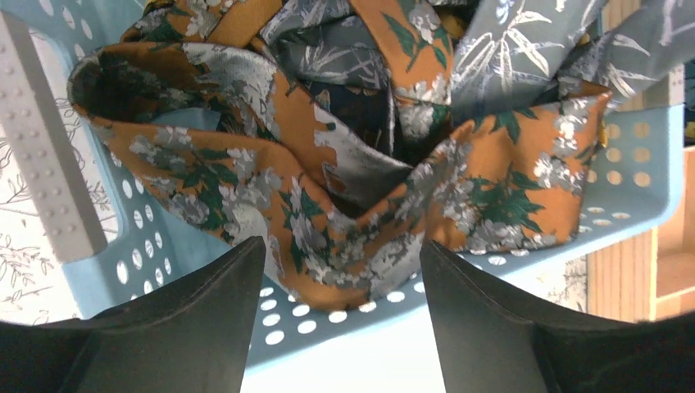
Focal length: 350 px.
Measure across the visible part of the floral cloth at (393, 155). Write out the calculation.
Real size ≈ 22.5 cm
Opposite edges: (115, 155), (592, 155)
Apparent size = 592 - 115 = 477 px
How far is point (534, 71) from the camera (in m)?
0.19
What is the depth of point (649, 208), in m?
0.21
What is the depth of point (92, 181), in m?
0.19
